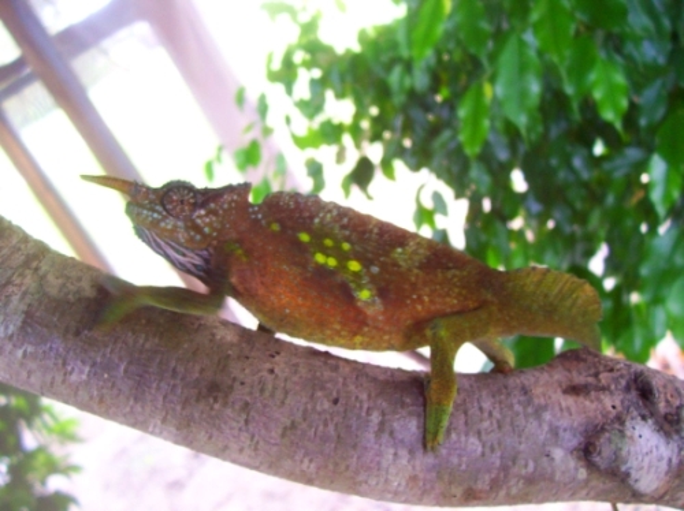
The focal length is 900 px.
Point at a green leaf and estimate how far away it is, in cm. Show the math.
Pixel: (519, 82)
Edge pixels: (516, 34), (523, 133)
Size in pixels = √((523 - 516)² + (133 - 34)²) = 99 px
Real size ≈ 6.0 cm
Depth = focal length · real size / size in pixels = 900 · 6.0 / 99 = 54.5 cm
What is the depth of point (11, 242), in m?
0.452
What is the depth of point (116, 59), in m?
0.570
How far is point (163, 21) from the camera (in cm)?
61.0
